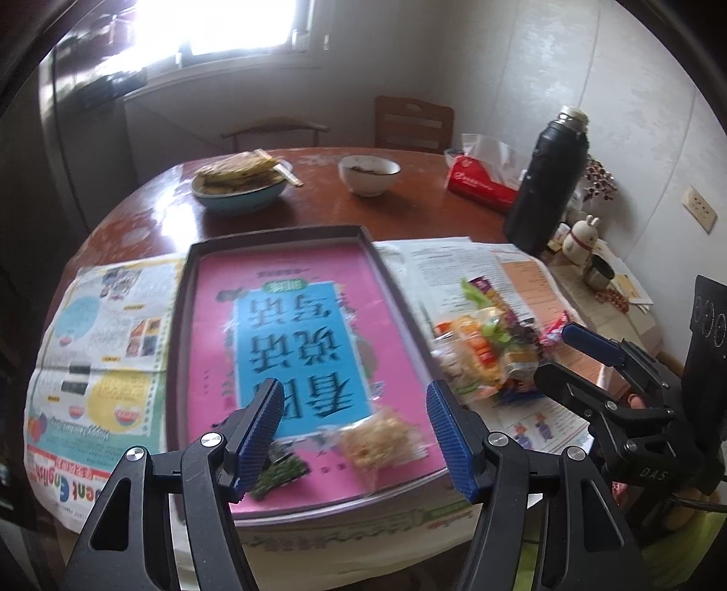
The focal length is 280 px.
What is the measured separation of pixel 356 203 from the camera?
47.7 centimetres

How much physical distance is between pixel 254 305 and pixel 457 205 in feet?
1.498

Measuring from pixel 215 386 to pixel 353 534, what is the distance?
16.9 centimetres

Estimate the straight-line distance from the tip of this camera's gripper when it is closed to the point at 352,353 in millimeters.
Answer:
131

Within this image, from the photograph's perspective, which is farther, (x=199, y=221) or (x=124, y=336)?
(x=199, y=221)

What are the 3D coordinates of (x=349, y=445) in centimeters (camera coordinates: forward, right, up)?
(17.8, -0.6, -9.2)

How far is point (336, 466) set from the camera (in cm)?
19.2

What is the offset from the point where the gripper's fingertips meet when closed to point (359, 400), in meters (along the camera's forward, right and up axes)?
(0.101, 0.001, -0.042)

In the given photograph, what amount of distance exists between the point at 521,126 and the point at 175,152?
4.795 ft

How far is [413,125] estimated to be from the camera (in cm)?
107.5

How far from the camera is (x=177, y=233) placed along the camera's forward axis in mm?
371

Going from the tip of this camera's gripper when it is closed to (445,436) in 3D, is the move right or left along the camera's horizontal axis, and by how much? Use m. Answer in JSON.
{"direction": "right", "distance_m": 0.032}

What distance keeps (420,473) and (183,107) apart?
1.431 meters

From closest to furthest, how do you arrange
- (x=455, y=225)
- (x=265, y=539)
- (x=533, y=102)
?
(x=265, y=539) → (x=455, y=225) → (x=533, y=102)

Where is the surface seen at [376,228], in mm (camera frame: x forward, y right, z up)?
(427, 29, 130)

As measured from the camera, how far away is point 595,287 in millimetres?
409

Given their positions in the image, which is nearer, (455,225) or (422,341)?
(422,341)

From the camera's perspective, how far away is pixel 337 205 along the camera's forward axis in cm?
46.4

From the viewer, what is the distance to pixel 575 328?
0.171m

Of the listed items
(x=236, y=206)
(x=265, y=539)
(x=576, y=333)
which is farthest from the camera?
(x=236, y=206)

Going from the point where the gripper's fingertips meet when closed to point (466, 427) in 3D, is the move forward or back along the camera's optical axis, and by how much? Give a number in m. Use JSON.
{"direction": "back", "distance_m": 0.047}

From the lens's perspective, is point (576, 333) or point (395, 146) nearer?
point (576, 333)

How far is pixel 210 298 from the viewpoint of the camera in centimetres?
27.8

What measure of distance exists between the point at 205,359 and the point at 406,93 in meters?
1.504

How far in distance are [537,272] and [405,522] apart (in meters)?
0.421

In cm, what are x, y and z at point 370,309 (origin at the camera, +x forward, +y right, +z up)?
(29.9, 1.3, 0.2)

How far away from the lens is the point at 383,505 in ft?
0.597
